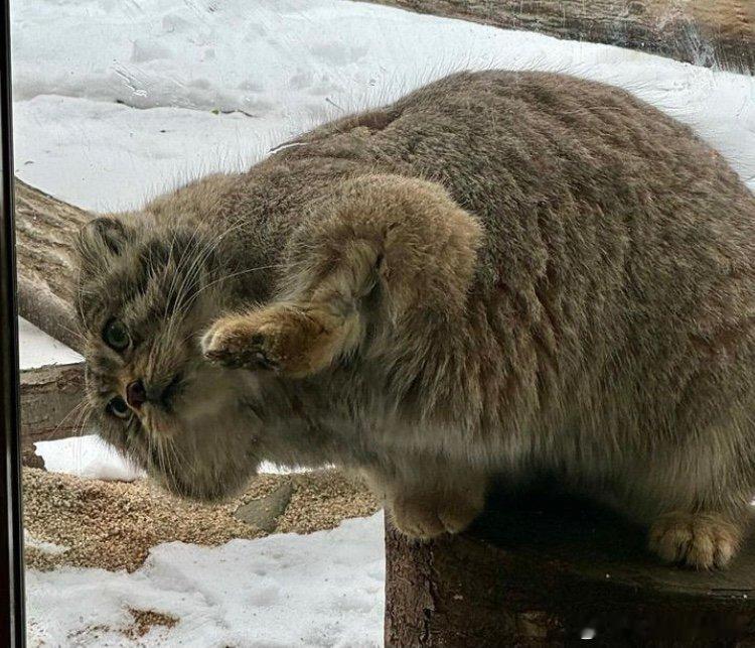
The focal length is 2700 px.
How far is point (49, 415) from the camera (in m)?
1.71
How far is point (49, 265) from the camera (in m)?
1.70
